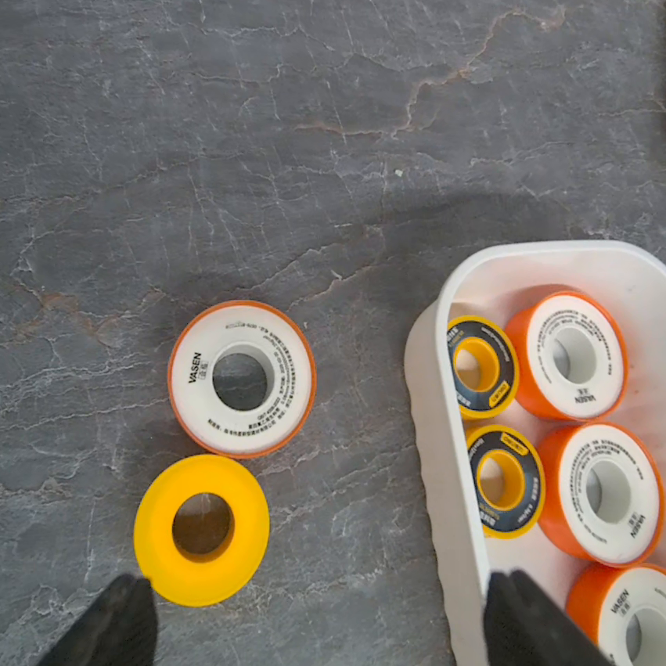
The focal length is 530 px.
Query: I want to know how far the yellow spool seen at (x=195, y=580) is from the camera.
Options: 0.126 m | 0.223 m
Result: 0.223 m
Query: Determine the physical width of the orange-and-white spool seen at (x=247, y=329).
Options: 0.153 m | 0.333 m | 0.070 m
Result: 0.070 m
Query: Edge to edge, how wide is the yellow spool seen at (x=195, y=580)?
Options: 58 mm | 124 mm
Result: 58 mm
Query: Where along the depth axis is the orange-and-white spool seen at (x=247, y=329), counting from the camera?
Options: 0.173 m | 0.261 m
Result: 0.261 m
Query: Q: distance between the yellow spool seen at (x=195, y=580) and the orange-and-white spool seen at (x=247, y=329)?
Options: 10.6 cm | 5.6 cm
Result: 10.6 cm
